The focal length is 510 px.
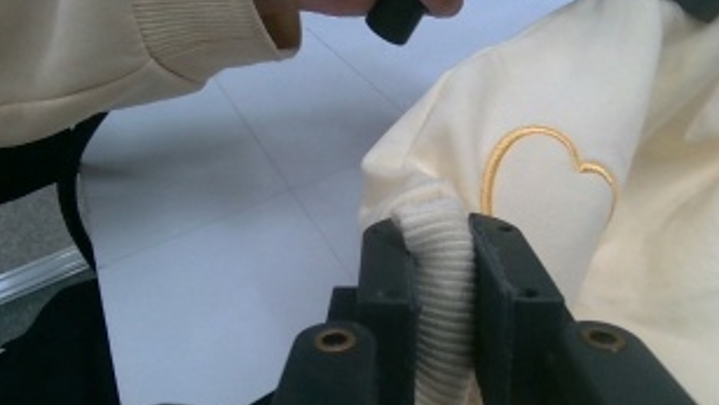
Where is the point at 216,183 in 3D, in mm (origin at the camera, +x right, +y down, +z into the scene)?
(-84, -11, 308)

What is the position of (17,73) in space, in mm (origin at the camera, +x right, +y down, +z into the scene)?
(-152, -57, 239)

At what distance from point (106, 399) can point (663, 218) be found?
294 millimetres

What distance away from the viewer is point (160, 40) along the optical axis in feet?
0.77

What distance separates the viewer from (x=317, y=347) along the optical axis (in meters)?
0.07

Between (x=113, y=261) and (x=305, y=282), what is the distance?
105 millimetres

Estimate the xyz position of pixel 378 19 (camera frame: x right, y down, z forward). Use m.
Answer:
(0.009, -0.088, 0.249)

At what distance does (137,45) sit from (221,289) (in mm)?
116

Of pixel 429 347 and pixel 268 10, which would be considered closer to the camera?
pixel 429 347

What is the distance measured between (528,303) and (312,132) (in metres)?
0.28

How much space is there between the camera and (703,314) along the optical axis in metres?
0.19

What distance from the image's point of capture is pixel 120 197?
0.31 meters

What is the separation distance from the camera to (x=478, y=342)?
0.09 metres

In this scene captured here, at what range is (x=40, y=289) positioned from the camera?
1.14 m

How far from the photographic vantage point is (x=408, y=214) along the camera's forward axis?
94 millimetres

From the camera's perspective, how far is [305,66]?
1.327ft

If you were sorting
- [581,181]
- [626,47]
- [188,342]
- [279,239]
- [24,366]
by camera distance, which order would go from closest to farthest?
1. [581,181]
2. [626,47]
3. [188,342]
4. [279,239]
5. [24,366]

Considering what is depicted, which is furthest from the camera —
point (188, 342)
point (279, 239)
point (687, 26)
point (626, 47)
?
point (279, 239)

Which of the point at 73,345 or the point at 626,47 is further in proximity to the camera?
the point at 73,345

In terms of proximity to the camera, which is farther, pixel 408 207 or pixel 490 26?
pixel 490 26

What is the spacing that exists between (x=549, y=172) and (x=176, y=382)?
0.557 feet

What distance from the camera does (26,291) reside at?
1139mm

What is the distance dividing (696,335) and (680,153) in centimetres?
10.0
